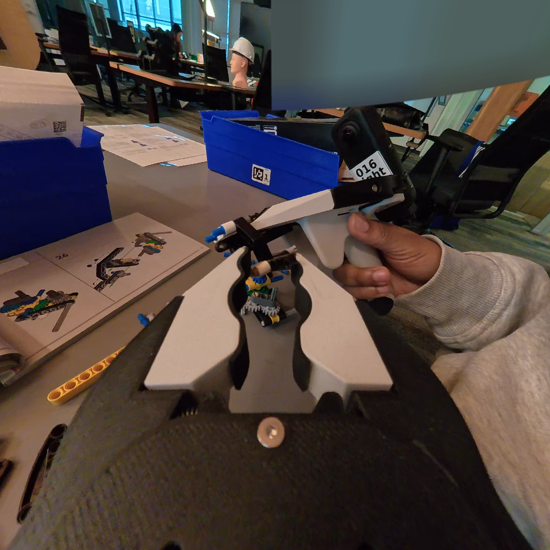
Comparing how far the spot at pixel (379, 371) and the spot at pixel (540, 363) are from the camera, the nearer is the spot at pixel (379, 371).
The 3D distance between the spot at pixel (379, 371) and the spot at pixel (20, 418) comes to 20.3 centimetres.
As the crow flies, the spot at pixel (170, 358) to the spot at pixel (540, 363) is 22.9 centimetres.
Between the spot at pixel (506, 193) and the spot at pixel (170, 358), the one lying at greater depth is the spot at pixel (506, 193).
Comparing the spot at pixel (20, 418) and the spot at pixel (91, 228), the smaller distance from the camera belongs to the spot at pixel (20, 418).
From where the picture was taken, the spot at pixel (220, 258) is about 28.3 centimetres away.
Measured point to point, the spot at pixel (220, 258) and the spot at pixel (506, 193) are 200.7 centimetres apart.
